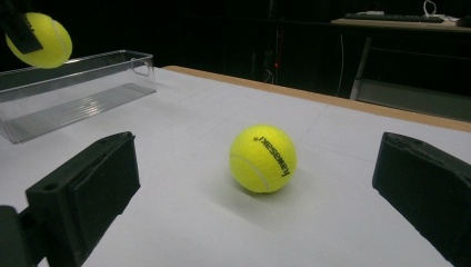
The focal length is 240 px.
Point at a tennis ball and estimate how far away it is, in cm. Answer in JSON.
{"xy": [262, 155], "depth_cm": 20.9}
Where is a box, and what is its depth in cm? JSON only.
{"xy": [51, 97], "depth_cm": 33.9}
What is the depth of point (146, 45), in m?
1.299
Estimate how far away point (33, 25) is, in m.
0.286
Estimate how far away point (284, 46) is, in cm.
179.0
